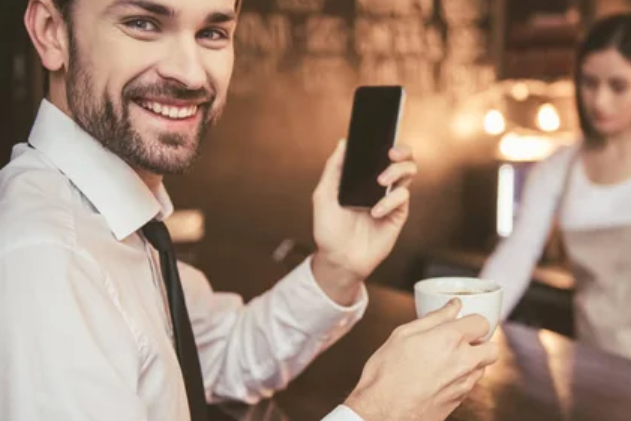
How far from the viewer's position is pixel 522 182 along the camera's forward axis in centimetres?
485

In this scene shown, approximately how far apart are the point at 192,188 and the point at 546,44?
6.81 feet

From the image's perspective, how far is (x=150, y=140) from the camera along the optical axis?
1206 mm

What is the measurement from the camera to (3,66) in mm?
3650

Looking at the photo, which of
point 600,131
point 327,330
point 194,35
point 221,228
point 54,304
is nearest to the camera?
point 54,304

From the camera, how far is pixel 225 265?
9.98 feet

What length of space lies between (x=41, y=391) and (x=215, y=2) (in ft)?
1.88

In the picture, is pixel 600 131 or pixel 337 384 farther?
pixel 600 131

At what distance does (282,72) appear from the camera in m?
4.41

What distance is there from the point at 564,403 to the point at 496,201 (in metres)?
3.58

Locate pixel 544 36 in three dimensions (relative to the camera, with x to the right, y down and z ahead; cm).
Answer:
(125, -95, 464)

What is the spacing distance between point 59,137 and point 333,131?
3439mm

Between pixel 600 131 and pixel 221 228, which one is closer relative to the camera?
pixel 600 131

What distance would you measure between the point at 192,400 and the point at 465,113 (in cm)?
396

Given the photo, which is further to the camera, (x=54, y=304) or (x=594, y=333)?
(x=594, y=333)

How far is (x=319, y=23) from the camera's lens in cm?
450

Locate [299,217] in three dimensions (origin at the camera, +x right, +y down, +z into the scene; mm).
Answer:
(-87, 39, 4552)

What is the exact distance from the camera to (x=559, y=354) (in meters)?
1.86

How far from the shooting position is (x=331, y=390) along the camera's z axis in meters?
1.66

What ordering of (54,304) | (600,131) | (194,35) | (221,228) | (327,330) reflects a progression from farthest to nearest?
(221,228) → (600,131) → (327,330) → (194,35) → (54,304)

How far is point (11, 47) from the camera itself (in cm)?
364

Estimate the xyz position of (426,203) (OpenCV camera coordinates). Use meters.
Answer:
(0.64, -0.04, 4.94)

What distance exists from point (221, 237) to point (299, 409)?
2855 millimetres
